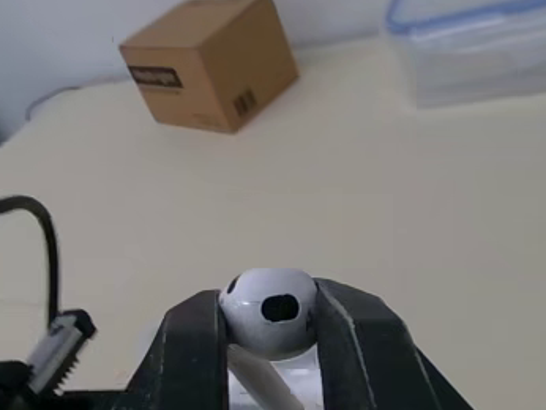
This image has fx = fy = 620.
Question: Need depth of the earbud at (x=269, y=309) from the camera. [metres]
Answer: Looks like 0.096 metres.

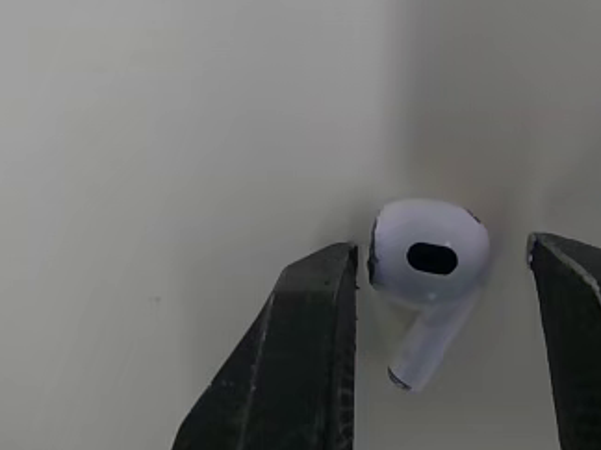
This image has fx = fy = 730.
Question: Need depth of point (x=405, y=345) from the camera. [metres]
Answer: Looks like 0.102 metres.

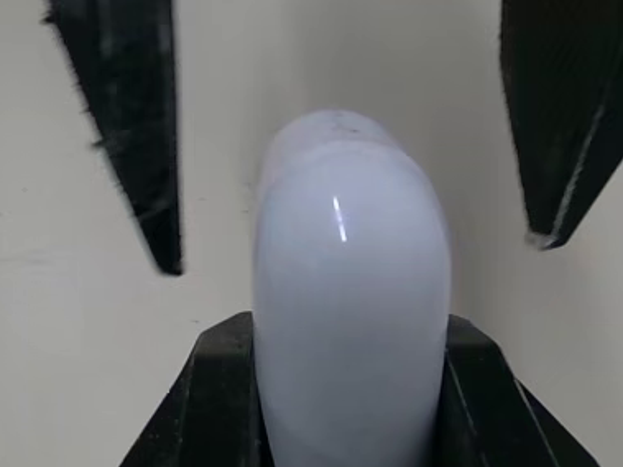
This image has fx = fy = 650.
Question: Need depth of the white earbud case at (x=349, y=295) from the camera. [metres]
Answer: Looks like 0.061 metres.

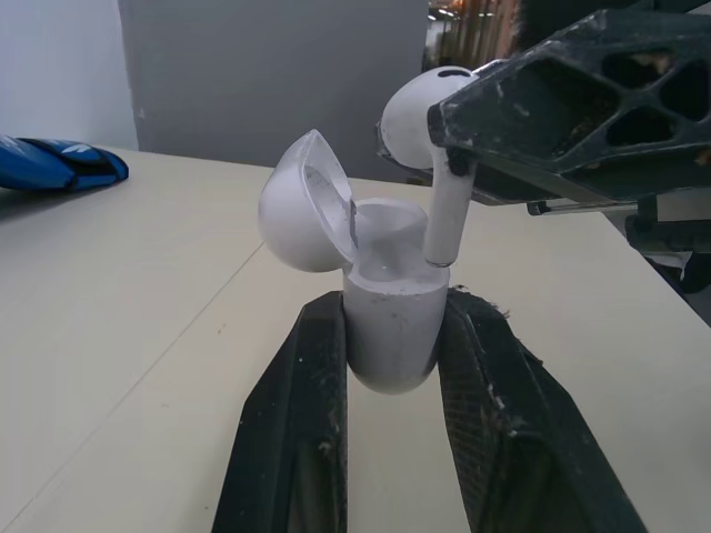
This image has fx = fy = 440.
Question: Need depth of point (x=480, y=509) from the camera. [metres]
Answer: Looks like 0.066 metres.

